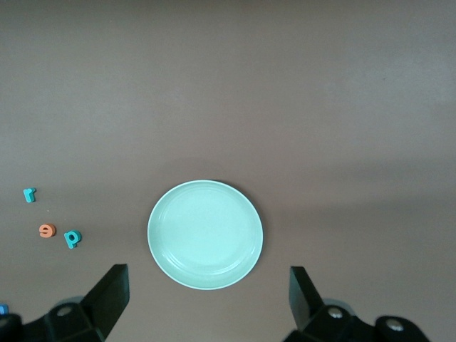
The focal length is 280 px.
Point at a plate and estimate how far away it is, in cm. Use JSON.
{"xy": [204, 229], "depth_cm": 48.9}
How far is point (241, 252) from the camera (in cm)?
48.7
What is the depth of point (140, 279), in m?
0.52
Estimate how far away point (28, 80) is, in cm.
46.7
